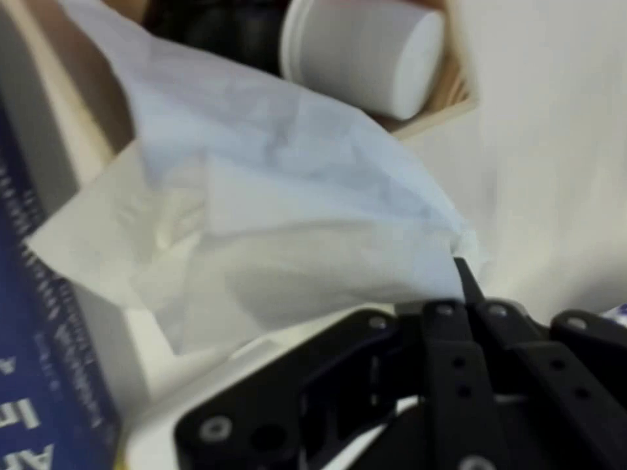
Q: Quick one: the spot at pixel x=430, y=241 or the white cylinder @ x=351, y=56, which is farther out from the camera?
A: The white cylinder @ x=351, y=56
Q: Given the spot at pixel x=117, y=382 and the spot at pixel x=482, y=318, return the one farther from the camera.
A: The spot at pixel x=117, y=382
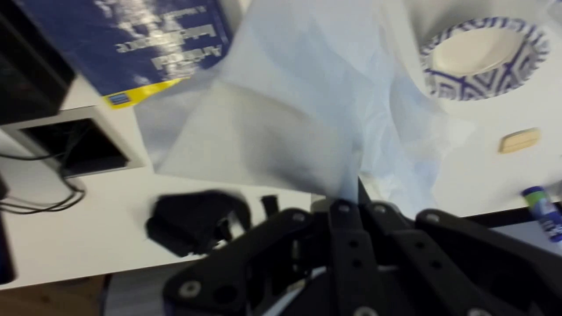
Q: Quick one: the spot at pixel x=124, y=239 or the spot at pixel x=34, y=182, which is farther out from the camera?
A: The spot at pixel x=124, y=239
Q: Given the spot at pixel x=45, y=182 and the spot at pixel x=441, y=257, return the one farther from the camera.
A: The spot at pixel x=45, y=182
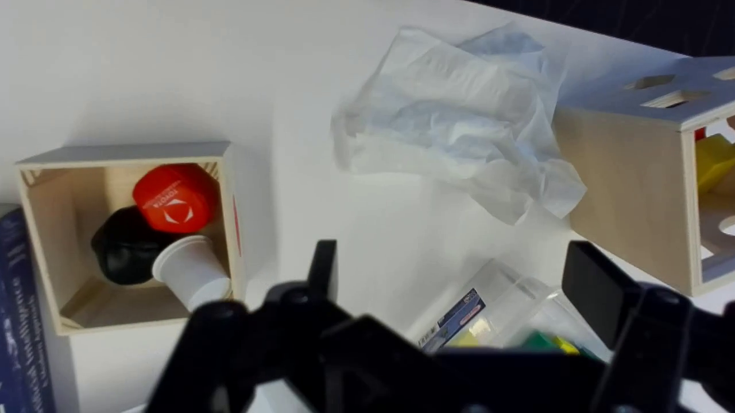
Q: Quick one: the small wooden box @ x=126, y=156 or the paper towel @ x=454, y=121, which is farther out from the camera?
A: The paper towel
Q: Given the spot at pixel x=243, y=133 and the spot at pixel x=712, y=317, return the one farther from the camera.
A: The spot at pixel x=243, y=133
